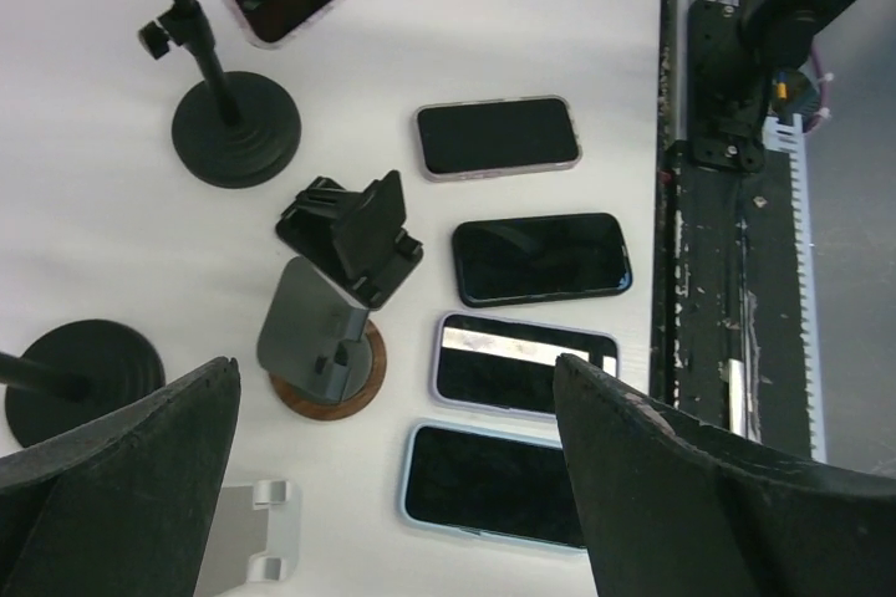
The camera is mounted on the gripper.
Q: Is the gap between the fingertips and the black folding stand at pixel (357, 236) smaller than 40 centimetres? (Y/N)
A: Y
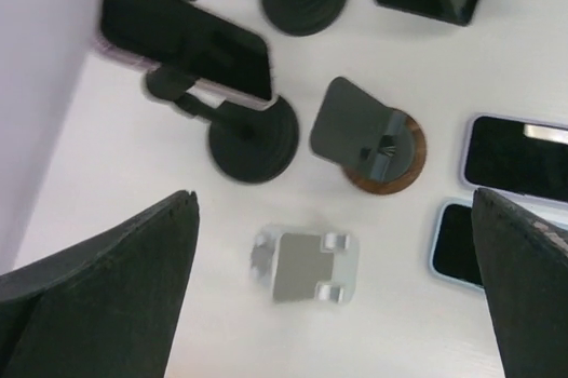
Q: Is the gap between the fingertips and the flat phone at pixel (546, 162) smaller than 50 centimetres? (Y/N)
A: Y
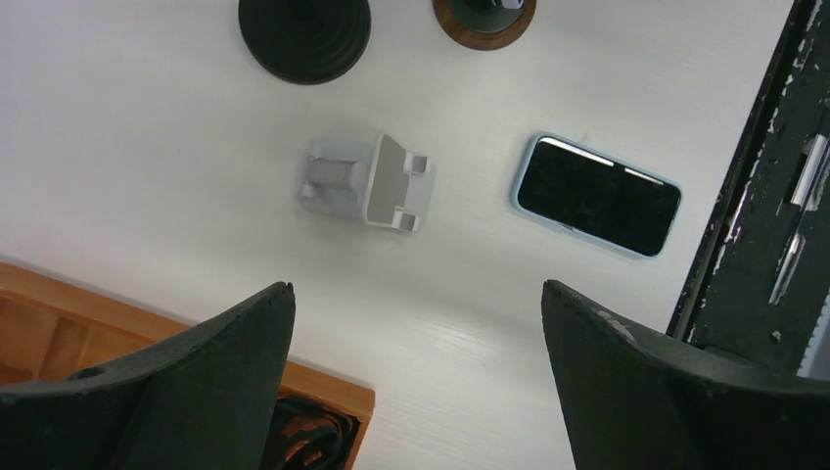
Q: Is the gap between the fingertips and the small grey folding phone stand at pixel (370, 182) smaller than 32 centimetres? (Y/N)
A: Y
